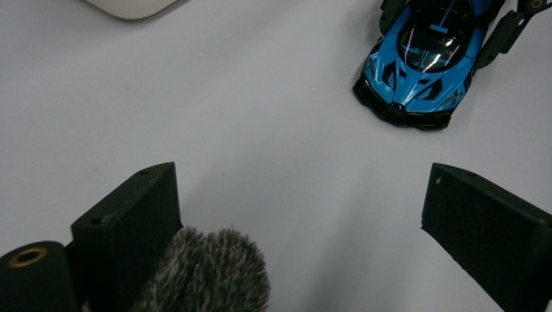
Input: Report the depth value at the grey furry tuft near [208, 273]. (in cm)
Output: It's 8.6 cm away.
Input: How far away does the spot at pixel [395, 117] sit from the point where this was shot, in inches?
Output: It's about 7.4 in away.
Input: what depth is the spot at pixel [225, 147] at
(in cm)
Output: It's about 18.6 cm away.
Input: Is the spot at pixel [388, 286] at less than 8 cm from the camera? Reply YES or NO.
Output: NO
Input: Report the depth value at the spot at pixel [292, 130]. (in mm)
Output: Around 193 mm.
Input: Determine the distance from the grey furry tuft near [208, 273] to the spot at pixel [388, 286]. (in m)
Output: About 0.102 m apart.
